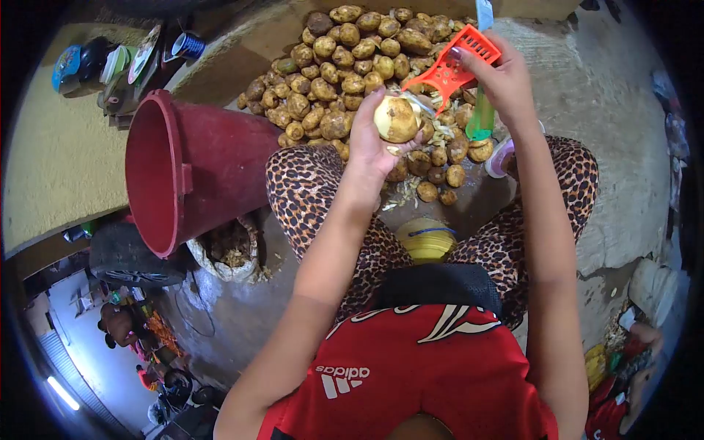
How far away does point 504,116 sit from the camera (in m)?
0.18

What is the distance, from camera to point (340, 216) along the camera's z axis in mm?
299

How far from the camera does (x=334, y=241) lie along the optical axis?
0.990 feet

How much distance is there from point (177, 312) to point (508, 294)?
2.29 m

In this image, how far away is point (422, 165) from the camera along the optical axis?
664 mm

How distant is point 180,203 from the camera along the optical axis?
14.44 inches

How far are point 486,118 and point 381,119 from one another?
13.4 centimetres

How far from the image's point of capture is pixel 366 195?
11.62 inches

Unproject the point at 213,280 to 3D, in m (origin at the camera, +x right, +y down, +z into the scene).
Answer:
(-0.824, 0.374, 1.150)

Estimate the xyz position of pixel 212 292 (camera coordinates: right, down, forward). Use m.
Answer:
(-0.879, 0.466, 1.188)

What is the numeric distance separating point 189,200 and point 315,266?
0.32m

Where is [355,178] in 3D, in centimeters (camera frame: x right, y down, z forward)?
(0.6, -5.1, 28.6)

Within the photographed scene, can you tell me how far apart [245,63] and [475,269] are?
0.88m

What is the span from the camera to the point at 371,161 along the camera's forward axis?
0.28 metres

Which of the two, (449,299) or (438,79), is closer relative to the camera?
(438,79)

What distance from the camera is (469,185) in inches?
26.76

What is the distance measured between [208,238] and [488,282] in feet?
3.49

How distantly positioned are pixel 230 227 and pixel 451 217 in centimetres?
94.5

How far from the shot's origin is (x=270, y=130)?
26.76 inches
